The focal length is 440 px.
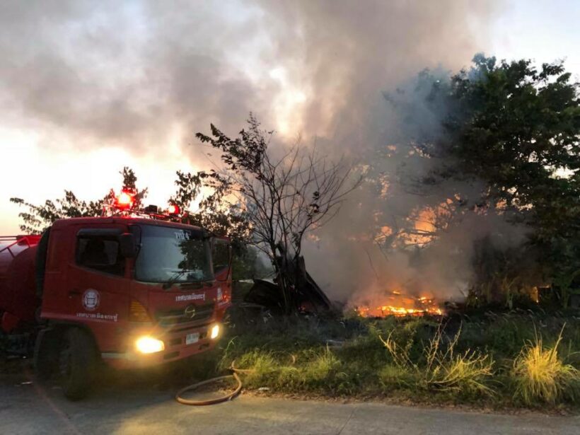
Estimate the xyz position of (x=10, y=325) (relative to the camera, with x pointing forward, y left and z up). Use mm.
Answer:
(6184, 3942, -1525)

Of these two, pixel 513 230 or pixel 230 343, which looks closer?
pixel 230 343

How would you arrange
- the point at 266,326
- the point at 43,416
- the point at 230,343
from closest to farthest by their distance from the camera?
the point at 43,416, the point at 230,343, the point at 266,326

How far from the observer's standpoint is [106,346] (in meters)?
4.93

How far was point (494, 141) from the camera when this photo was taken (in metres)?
9.52

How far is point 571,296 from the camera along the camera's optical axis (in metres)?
10.6

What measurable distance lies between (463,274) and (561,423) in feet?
25.1

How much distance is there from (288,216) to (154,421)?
5813 mm

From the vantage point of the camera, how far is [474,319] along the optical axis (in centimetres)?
855

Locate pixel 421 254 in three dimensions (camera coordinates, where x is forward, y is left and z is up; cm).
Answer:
(1245, -374, -106)

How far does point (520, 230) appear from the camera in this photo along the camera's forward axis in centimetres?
1040

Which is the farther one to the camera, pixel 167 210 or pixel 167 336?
pixel 167 210

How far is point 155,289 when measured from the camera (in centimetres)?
496

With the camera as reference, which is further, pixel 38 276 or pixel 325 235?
pixel 325 235

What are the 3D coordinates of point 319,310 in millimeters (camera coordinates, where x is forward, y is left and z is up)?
(10164, -680, -2146)

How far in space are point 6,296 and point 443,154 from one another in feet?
29.9

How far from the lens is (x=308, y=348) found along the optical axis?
6.57 m

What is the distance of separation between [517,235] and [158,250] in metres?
8.78

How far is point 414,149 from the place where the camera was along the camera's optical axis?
1112 centimetres

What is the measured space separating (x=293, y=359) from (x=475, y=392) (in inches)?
90.8

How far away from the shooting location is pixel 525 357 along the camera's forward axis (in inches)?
208

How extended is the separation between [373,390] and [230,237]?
558 centimetres

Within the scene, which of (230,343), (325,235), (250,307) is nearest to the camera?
(230,343)
